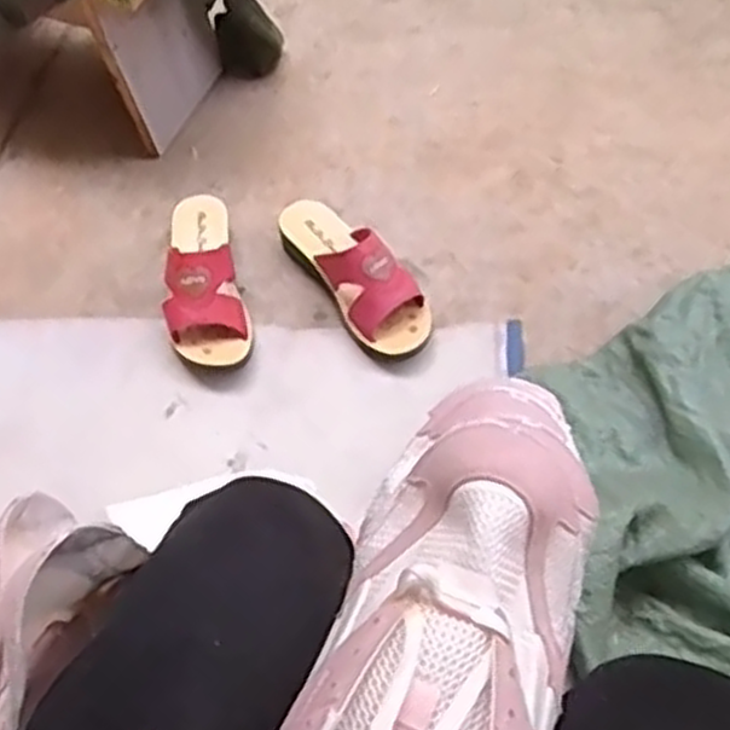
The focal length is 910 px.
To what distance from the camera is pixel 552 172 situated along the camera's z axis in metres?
1.138

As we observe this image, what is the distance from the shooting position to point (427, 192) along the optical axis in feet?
3.632

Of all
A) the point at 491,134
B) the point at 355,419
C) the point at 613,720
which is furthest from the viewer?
the point at 491,134

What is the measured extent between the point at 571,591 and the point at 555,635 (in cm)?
2.2

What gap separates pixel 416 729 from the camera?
0.367m

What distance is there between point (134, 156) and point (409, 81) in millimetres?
360

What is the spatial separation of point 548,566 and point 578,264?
67.4 cm

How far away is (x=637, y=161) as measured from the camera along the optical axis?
1.170m

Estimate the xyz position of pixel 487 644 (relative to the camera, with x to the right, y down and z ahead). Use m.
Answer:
(0.053, 0.121, 0.393)

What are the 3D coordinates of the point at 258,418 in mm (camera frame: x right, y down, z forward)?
(-111, 56, 938)

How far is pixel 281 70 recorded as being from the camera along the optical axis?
1213 mm

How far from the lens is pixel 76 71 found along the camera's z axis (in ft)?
4.053

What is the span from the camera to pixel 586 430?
0.893 metres

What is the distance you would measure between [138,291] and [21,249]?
0.532 ft

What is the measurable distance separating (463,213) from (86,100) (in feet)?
1.717

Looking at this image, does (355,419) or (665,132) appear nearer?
(355,419)

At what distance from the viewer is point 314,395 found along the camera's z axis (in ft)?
3.100

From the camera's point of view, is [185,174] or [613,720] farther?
[185,174]

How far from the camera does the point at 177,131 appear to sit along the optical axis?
1.148 metres

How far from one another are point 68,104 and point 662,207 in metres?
0.754

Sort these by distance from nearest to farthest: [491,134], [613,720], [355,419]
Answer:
[613,720]
[355,419]
[491,134]

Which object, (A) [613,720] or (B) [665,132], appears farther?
(B) [665,132]

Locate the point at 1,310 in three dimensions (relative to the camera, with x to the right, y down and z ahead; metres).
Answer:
(-0.412, -0.063, 1.016)
